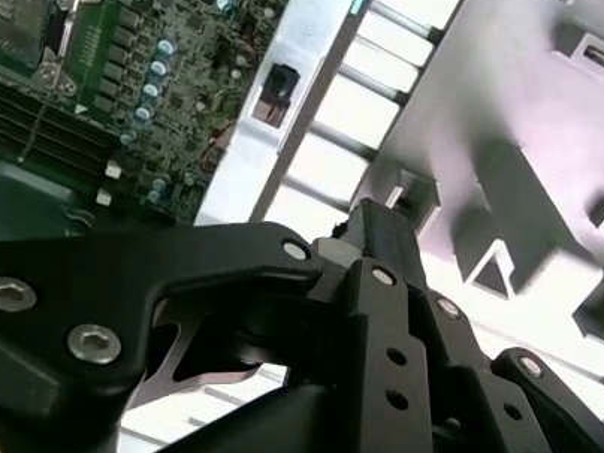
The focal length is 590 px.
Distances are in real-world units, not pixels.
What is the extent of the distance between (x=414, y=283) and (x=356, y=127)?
251 mm

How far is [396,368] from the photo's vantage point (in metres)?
0.090

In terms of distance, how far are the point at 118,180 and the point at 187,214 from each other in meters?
0.047

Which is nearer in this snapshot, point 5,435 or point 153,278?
point 5,435

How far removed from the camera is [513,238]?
288 mm

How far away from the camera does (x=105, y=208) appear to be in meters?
0.377

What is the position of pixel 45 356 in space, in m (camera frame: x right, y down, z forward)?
(-0.030, 0.015, 0.070)

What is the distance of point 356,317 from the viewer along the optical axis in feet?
0.328

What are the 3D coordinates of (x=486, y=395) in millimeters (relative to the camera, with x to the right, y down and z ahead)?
(30, 27, 93)

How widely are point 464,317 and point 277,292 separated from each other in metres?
0.043

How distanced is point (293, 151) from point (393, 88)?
70 millimetres

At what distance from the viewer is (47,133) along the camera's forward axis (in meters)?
0.368

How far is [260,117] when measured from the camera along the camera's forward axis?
0.644 feet

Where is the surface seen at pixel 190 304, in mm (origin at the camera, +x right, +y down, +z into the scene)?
(-18, 13, 97)

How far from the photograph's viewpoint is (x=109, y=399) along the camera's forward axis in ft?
0.235

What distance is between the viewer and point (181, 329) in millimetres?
99

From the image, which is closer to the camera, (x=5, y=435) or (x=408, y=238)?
(x=5, y=435)

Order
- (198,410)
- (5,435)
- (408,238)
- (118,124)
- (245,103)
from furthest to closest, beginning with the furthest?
(198,410), (118,124), (245,103), (408,238), (5,435)

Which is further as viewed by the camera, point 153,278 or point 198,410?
point 198,410

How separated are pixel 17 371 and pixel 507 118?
33.5 centimetres

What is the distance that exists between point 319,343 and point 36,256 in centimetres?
5.1

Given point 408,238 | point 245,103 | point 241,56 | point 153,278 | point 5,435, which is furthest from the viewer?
point 241,56

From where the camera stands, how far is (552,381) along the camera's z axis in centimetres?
11.4
